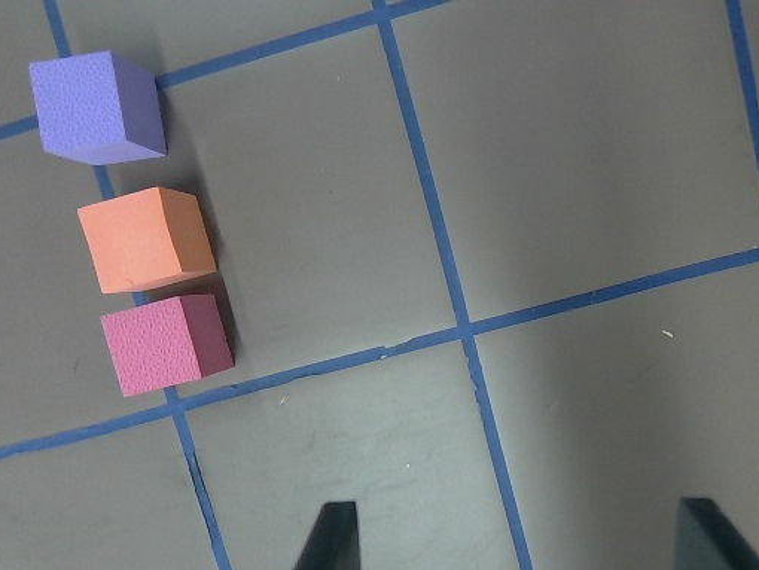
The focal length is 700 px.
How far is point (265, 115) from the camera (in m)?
0.522
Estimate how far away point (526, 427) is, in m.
0.542
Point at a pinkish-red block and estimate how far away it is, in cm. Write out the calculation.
Location: (167, 343)
Opposite edges: (157, 303), (178, 383)
Apparent size = √((178 - 157)² + (383 - 303)²) = 83 px
True size ≈ 5.8 cm
Depth = focal length × true size / apparent size = 700 × 5.8 / 83 = 48.9 cm
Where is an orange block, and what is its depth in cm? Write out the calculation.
Location: (148, 238)
Opposite edges: (92, 255), (203, 224)
Apparent size = √((203 - 92)² + (255 - 224)²) = 115 px
True size ≈ 7.9 cm
Depth = focal length × true size / apparent size = 700 × 7.9 / 115 = 48.1 cm
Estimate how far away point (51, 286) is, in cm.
55.0
